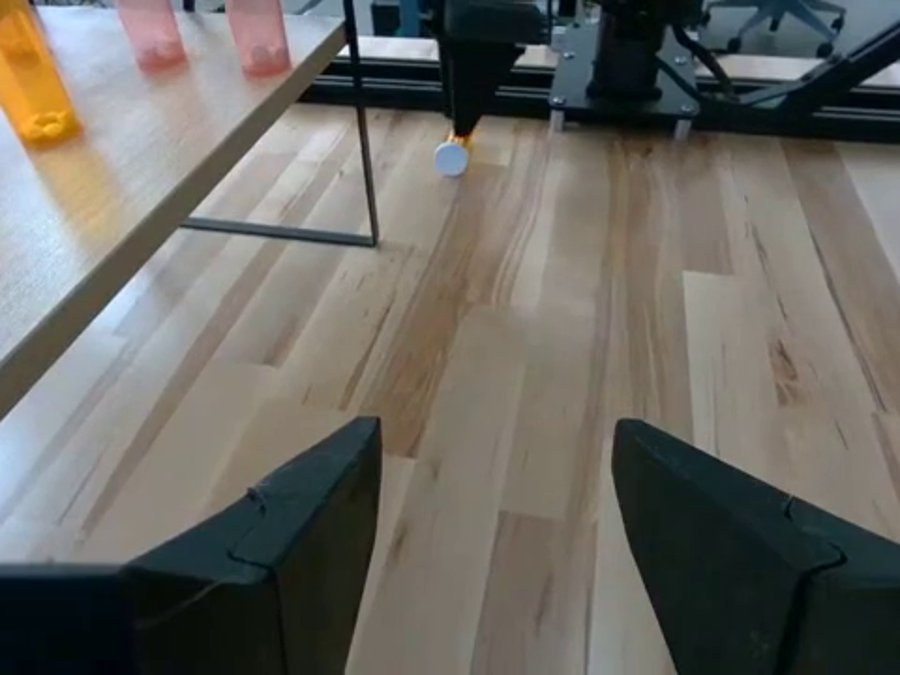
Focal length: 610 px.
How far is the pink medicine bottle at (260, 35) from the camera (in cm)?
26.1
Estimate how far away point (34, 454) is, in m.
0.304
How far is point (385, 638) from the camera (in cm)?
23.8
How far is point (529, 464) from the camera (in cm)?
29.3
